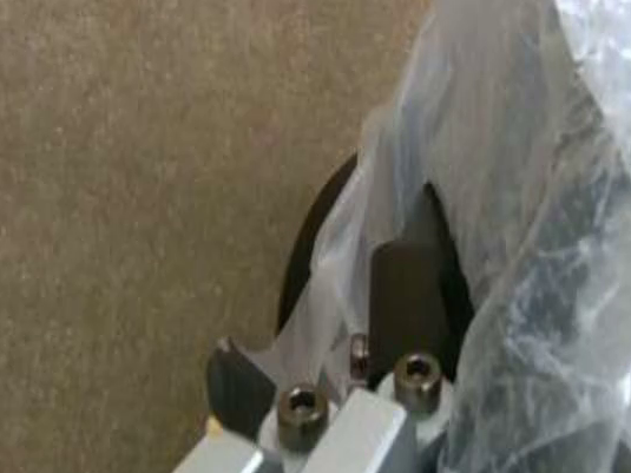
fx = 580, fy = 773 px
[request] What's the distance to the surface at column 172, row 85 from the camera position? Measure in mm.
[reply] approx. 390 millimeters
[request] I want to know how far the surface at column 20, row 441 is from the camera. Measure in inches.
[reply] approx. 13.1 inches
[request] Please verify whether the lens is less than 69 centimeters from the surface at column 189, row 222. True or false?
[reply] true
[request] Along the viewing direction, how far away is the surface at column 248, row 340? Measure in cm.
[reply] approx. 37.8 centimeters
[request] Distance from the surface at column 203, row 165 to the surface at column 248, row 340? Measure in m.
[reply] approx. 0.090 meters
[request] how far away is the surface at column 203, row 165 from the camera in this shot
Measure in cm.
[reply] approx. 38.8 centimeters
